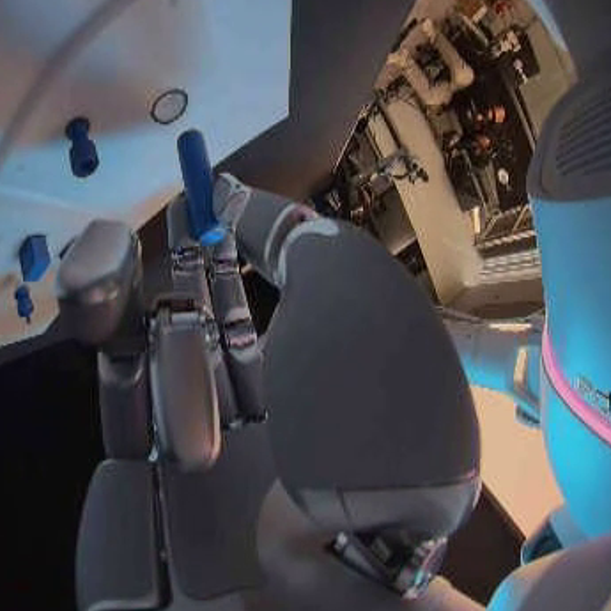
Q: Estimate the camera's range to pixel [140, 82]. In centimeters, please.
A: Its depth is about 7.2 centimeters.
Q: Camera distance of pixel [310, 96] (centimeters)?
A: The camera is 19.5 centimeters from pixel [310, 96].
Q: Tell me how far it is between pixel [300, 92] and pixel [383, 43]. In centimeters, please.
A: approx 9.8 centimeters
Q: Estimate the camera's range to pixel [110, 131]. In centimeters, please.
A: Its depth is about 8.1 centimeters.
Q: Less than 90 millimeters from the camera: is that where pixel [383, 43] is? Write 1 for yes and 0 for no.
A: 0
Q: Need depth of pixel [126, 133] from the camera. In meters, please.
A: Roughly 0.090 meters from the viewpoint.
